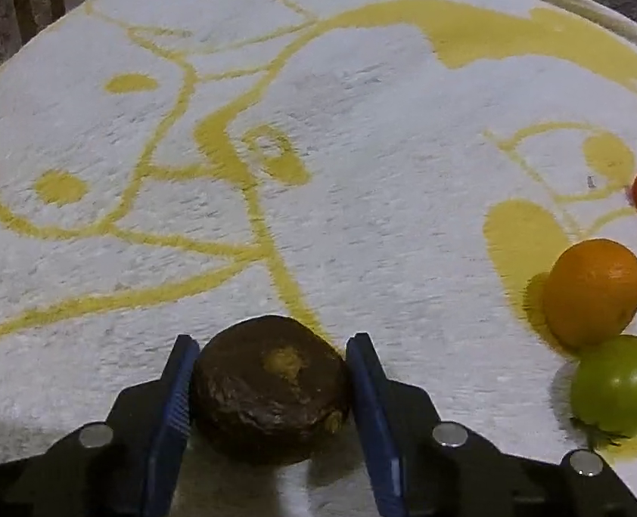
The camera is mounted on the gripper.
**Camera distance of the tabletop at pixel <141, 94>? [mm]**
Depth: 196mm.

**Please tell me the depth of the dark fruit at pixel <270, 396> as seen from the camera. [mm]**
Approximately 102mm.

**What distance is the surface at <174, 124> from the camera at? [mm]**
Estimated at 184mm.

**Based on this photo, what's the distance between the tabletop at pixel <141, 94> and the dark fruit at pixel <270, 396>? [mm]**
About 160mm, straight-line.

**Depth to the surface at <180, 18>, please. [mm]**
245mm or so.

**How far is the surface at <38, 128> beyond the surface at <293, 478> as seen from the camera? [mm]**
57mm farther.

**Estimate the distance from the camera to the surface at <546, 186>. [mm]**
That's 204mm.

